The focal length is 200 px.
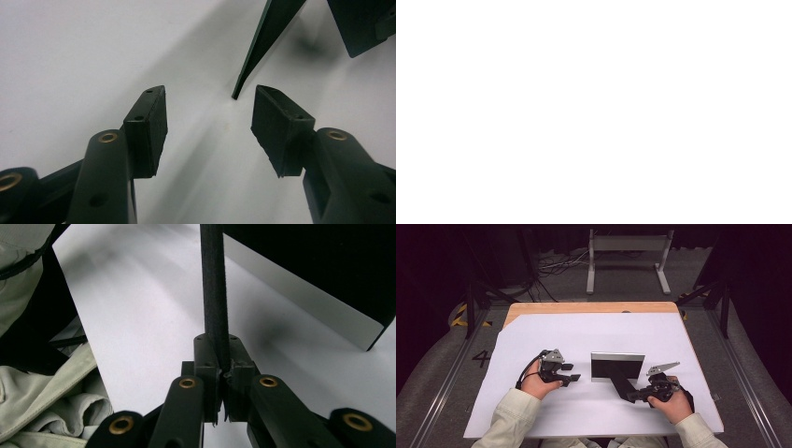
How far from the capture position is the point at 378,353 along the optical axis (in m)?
0.11

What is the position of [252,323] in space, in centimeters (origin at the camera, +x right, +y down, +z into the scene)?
(4.1, -0.9, 15.2)

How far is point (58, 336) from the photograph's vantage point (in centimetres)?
135.0

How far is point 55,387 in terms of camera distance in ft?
0.75

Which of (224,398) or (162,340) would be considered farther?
(162,340)

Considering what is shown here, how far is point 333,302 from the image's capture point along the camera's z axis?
0.435ft

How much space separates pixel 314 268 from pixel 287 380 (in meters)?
0.09

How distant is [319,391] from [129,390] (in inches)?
5.70

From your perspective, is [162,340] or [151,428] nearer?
[151,428]

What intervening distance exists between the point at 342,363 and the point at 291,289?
0.202ft

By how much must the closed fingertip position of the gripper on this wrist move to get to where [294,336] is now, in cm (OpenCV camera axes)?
(5.6, -0.6, 2.3)

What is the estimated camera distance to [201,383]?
70mm

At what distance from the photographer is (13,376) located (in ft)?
0.91

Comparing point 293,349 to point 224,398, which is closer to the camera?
point 224,398

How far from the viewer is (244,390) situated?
76 mm

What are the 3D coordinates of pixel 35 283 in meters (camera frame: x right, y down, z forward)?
(-0.272, -0.088, 0.339)

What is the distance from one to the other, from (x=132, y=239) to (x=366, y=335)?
0.29m

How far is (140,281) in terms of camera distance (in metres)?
0.24

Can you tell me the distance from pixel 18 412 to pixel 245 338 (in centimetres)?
24.9

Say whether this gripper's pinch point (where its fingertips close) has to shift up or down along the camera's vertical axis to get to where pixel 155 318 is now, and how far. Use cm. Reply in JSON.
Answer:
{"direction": "up", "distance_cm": 2.3}

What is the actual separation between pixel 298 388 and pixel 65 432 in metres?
0.23

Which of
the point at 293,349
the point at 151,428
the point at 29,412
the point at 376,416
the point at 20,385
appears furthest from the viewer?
the point at 20,385

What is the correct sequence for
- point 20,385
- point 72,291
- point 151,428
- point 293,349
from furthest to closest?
1. point 72,291
2. point 20,385
3. point 293,349
4. point 151,428

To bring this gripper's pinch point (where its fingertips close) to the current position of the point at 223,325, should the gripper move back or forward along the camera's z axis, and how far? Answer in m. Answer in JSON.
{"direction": "back", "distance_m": 0.031}

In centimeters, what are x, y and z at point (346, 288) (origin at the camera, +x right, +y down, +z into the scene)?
(9.7, -3.1, 13.1)

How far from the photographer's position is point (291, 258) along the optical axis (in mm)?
159

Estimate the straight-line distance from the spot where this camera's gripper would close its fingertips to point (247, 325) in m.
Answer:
0.05
